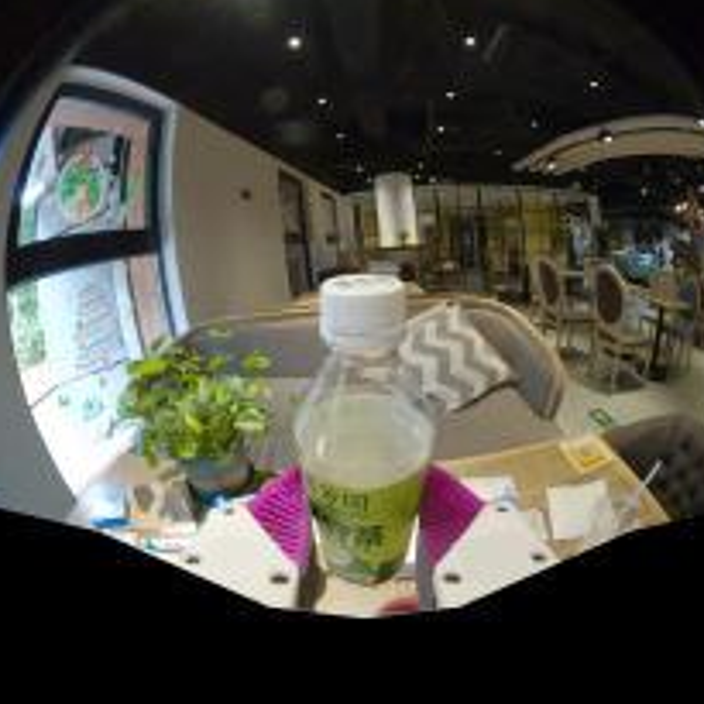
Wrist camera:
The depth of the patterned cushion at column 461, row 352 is 1.13 m.
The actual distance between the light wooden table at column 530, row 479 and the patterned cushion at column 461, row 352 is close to 0.75 m.
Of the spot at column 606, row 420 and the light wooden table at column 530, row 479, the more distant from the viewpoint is the spot at column 606, row 420.
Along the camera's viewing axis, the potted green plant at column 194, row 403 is 0.40 m out.
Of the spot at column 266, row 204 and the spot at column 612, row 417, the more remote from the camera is the spot at column 266, row 204.
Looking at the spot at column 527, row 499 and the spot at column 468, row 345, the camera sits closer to the spot at column 527, row 499.
